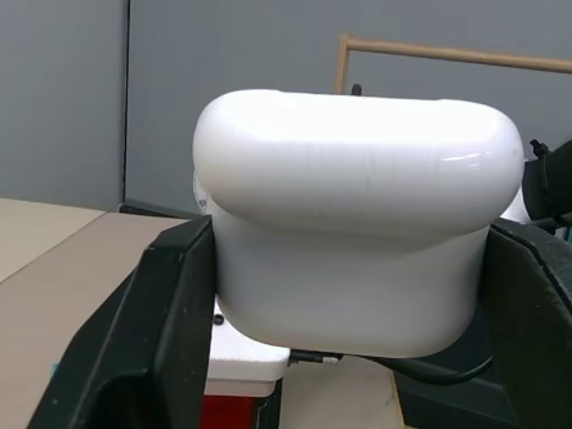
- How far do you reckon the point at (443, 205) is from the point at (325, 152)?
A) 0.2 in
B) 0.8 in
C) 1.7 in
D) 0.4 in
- B
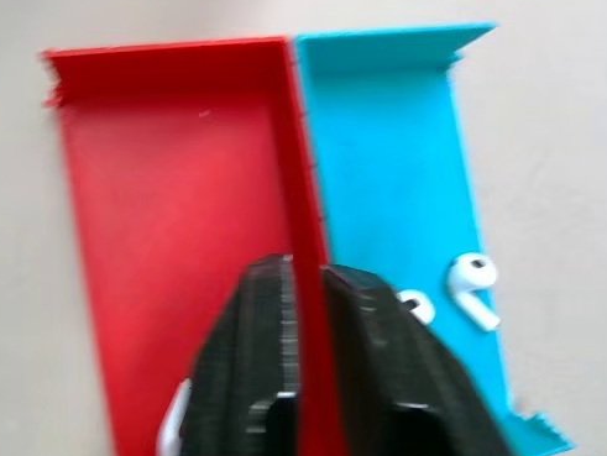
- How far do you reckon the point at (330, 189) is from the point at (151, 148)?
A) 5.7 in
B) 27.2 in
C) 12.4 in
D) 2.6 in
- D
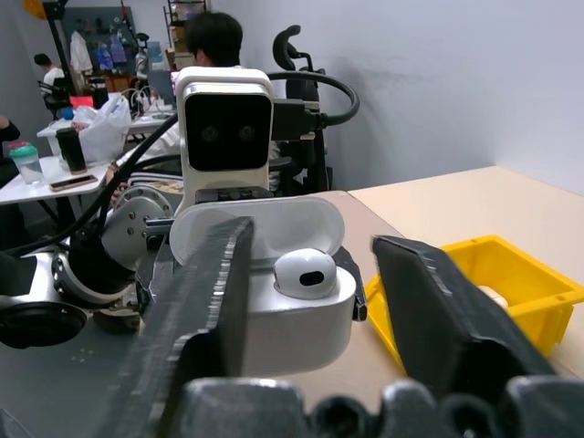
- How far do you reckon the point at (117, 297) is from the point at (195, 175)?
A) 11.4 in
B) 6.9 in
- B
